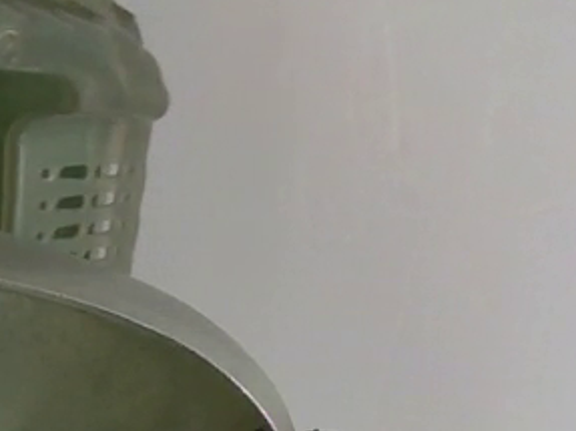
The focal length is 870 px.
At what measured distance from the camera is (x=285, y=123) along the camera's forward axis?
1.497ft

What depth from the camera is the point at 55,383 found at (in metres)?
0.172

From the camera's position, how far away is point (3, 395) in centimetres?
17.5

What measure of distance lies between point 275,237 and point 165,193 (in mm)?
65

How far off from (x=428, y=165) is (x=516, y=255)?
63mm

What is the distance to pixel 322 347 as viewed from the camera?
0.446 meters

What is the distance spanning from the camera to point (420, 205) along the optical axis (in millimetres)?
439

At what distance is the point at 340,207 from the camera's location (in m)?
0.448

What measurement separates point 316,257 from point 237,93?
95 millimetres

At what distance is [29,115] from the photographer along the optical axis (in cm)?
27.5

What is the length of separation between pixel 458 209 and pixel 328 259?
7.1 centimetres

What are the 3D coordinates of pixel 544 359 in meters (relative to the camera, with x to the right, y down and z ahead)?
(0.128, 0.072, 0.420)

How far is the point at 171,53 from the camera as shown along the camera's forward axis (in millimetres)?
472

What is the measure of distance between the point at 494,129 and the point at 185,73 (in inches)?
6.41

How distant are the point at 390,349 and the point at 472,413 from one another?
5.3 centimetres

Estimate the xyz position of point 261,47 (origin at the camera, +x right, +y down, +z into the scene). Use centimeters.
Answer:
(-1.3, -8.5, 46.1)

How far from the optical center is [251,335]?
0.455m

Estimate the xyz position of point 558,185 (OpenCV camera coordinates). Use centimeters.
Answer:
(13.3, -1.4, 42.3)
